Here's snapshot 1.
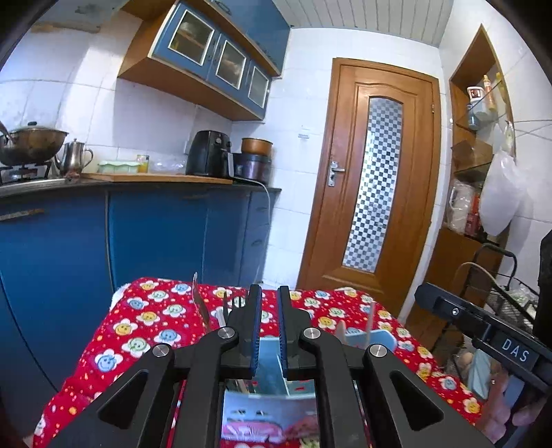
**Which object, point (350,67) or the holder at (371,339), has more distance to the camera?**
In terms of distance to the camera, between point (350,67) and the holder at (371,339) the larger belongs to point (350,67).

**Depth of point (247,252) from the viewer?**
From the lens, point (247,252) is about 4.6 feet away.

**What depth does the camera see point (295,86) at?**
Point (295,86) is at a depth of 4.5 feet.

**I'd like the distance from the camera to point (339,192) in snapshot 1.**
The z-distance from the camera to point (339,192) in snapshot 1 is 4.6 feet.

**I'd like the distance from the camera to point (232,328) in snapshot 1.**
Relative to the camera, point (232,328) in snapshot 1 sits at a depth of 0.3 feet.

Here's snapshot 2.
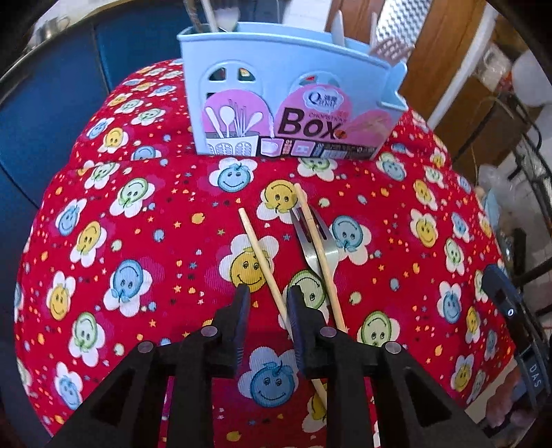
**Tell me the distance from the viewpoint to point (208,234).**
Point (208,234) sits 0.5 feet from the camera.

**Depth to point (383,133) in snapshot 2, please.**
Point (383,133) in snapshot 2 sits 0.5 feet from the camera.

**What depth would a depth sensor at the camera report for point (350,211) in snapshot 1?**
Along the camera's viewing axis, point (350,211) in snapshot 1 is 4.6 feet out.

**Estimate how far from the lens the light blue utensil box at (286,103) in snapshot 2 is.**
Seen from the camera, the light blue utensil box at (286,103) in snapshot 2 lies at a depth of 0.4 feet.

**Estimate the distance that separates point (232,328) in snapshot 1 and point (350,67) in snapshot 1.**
A straight line from point (232,328) in snapshot 1 to point (350,67) in snapshot 1 would be 6.0 feet long.

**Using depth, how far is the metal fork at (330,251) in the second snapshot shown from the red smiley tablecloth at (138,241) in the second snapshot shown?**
The vector from the metal fork at (330,251) in the second snapshot shown to the red smiley tablecloth at (138,241) in the second snapshot shown has a length of 0.4 feet.

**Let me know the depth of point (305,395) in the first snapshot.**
The distance between the camera and point (305,395) in the first snapshot comes out to 0.4 feet.

